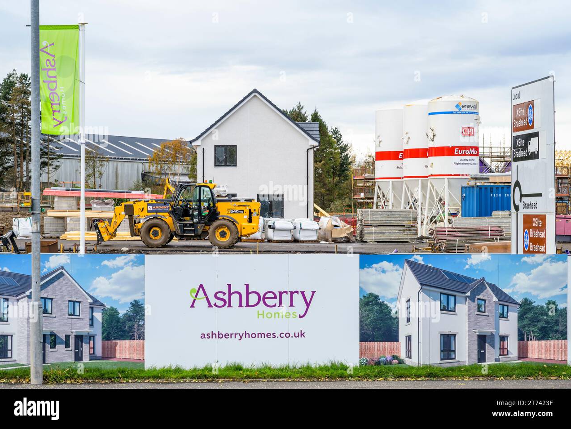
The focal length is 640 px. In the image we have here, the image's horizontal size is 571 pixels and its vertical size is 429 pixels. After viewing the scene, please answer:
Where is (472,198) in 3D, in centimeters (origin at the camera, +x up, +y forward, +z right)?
(88, 3569, 1034)

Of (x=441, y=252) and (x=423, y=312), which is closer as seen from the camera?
(x=423, y=312)

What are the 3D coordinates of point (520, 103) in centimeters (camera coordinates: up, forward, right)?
(273, 1586, 579)

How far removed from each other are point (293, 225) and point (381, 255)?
1863 centimetres

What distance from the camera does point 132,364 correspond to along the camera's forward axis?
11.8m

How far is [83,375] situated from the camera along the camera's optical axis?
38.2ft

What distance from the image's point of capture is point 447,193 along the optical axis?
36.1m

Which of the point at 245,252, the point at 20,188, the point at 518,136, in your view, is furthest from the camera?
the point at 20,188

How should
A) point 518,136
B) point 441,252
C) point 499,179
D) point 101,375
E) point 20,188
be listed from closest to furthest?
point 101,375 < point 518,136 < point 441,252 < point 499,179 < point 20,188

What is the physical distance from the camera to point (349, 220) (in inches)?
1786

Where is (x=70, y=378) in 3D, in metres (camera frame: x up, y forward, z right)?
(-2.95, 11.59, -3.87)

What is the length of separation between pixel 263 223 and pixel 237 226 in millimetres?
4591

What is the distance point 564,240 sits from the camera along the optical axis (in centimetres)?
4206

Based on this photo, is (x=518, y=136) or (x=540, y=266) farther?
(x=518, y=136)

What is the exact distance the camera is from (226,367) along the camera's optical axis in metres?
12.0

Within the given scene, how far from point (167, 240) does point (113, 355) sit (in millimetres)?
13975

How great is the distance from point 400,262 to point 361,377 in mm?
2273

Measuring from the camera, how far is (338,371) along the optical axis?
11886 millimetres

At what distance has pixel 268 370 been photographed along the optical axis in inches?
468

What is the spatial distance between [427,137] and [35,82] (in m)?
28.2

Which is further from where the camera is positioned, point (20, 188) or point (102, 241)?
point (20, 188)

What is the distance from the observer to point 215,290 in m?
12.2

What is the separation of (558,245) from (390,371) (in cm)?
2284
